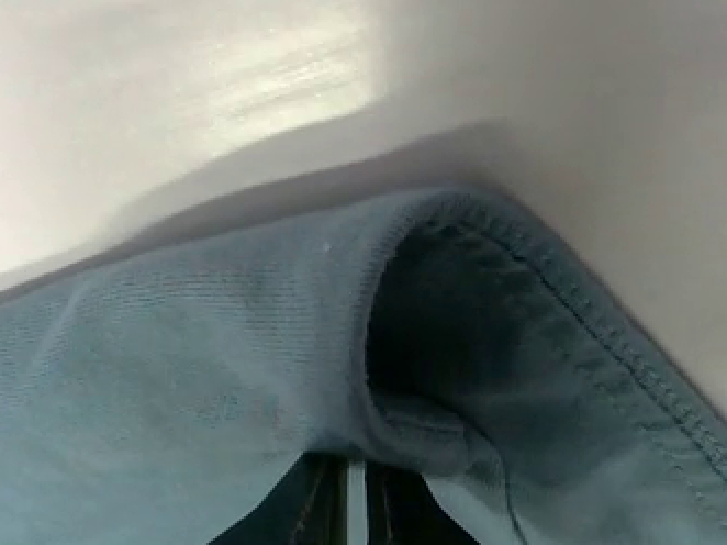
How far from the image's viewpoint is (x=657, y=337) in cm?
12.5

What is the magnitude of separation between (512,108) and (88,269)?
0.236 ft

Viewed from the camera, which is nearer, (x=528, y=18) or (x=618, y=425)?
(x=528, y=18)

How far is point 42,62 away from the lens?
0.113 metres

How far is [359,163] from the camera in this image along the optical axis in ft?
0.376

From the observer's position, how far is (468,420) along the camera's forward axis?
0.447ft

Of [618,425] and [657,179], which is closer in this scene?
[657,179]

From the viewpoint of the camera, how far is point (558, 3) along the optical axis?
9.5 cm

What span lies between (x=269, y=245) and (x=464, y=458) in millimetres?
46

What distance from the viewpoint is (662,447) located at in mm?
134

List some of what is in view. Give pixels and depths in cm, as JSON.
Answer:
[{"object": "grey-blue t-shirt", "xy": [168, 379], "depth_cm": 14.2}]

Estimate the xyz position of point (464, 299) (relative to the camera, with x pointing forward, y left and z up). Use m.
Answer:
(0.124, -0.014, -0.004)

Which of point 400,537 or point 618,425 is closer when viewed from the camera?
point 400,537

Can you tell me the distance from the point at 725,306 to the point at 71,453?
118mm

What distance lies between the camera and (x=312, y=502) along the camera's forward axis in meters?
0.105

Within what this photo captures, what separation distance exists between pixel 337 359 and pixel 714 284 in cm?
5.2

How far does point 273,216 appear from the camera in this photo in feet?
0.405

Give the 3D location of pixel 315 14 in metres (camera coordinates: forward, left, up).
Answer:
(0.102, 0.005, 0.029)
